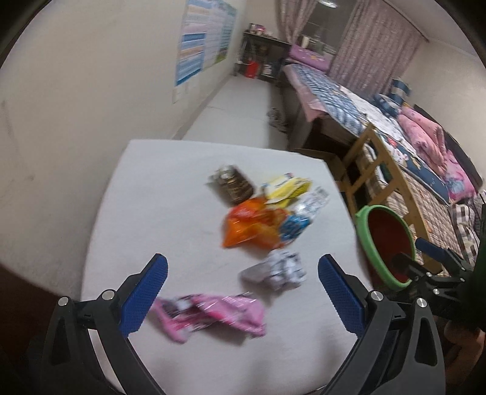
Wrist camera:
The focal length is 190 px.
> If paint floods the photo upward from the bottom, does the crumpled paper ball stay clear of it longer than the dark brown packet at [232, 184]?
no
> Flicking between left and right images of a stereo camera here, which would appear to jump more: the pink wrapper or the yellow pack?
the pink wrapper
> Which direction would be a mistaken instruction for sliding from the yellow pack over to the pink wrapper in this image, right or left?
right
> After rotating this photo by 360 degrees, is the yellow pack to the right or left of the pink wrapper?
right
